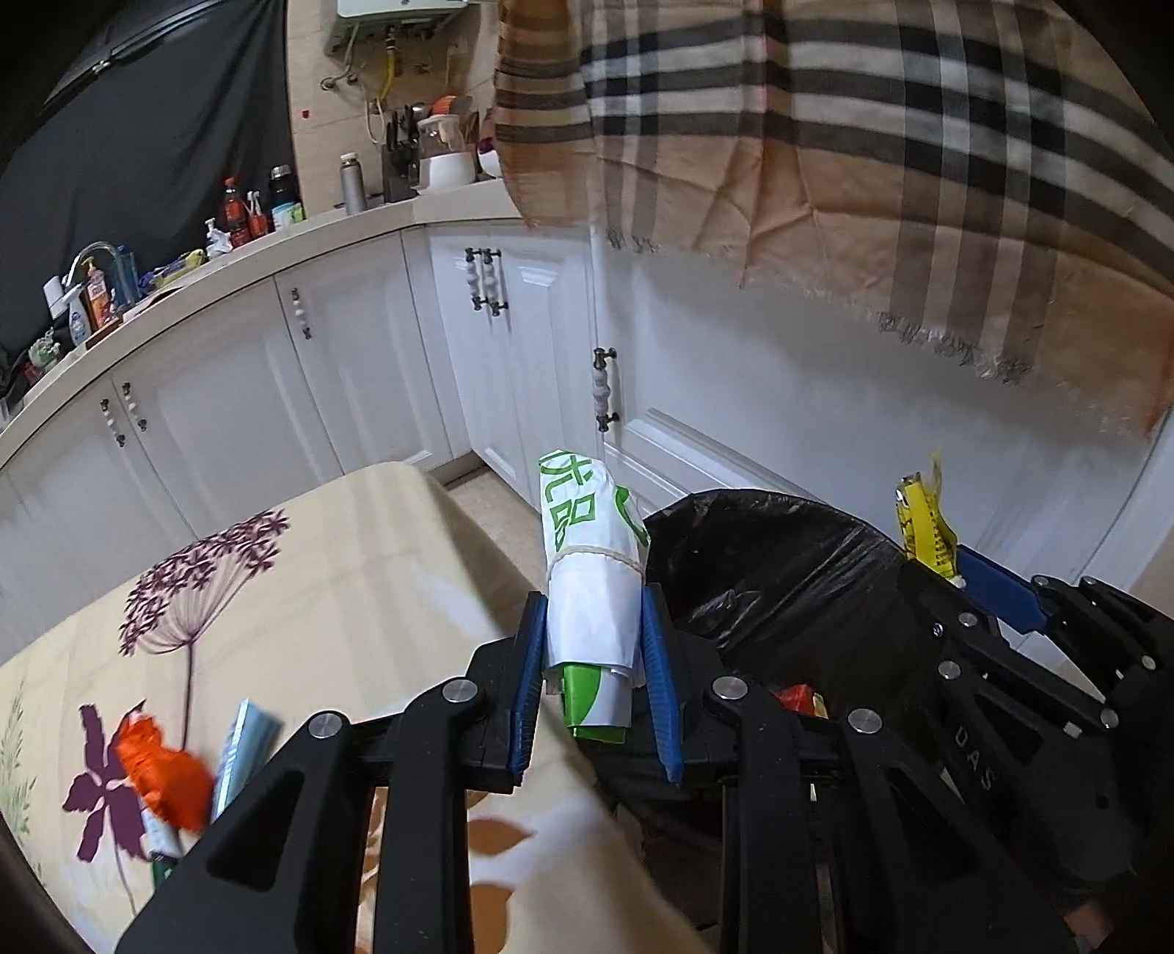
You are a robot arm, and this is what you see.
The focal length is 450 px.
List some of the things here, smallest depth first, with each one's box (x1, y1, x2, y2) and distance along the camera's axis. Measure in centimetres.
black trash bin: [580, 490, 940, 925], 33.7 cm
silver thermos bottle: [340, 152, 368, 215], 93.3 cm

